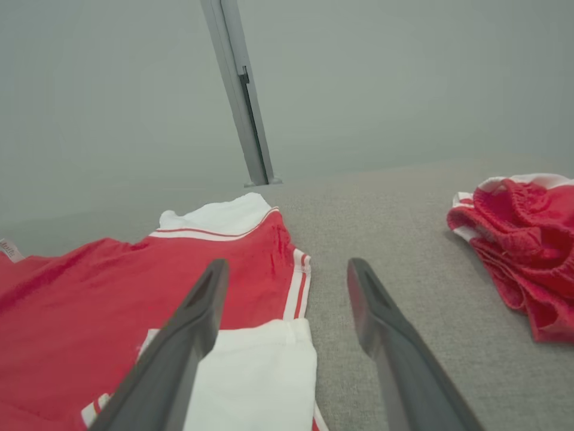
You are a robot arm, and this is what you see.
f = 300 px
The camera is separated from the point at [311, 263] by 26.2 cm.
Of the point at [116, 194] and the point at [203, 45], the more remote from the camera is the point at [116, 194].
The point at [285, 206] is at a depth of 37.2 cm.
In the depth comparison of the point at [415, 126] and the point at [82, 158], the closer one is the point at [415, 126].
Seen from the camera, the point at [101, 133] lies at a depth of 76.2 cm.
